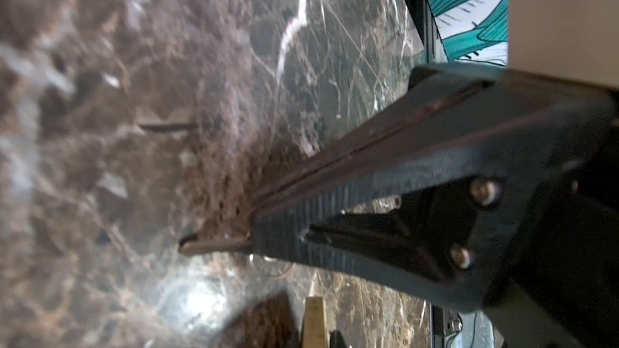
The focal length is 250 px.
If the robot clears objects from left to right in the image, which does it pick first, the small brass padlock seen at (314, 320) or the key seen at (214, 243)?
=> The key.
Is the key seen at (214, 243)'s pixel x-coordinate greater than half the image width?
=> No.
